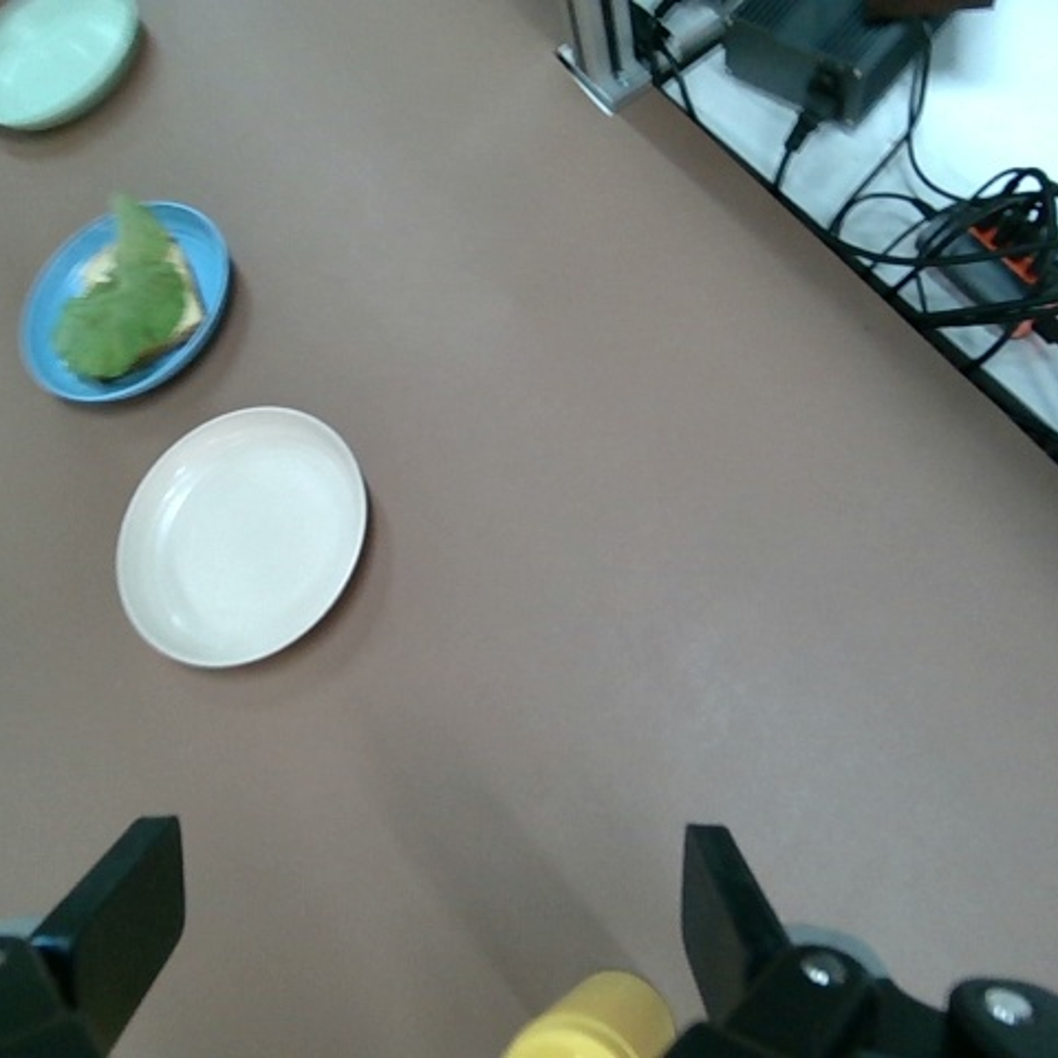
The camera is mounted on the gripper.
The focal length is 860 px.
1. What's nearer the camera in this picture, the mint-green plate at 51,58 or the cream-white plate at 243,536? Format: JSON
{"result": "cream-white plate"}
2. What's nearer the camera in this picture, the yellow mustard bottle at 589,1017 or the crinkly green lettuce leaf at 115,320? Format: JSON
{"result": "yellow mustard bottle"}
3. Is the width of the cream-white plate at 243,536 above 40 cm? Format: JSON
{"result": false}
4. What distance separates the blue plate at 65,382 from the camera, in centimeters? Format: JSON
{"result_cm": 71.5}
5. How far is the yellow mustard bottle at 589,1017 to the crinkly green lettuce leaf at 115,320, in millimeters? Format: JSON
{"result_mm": 622}
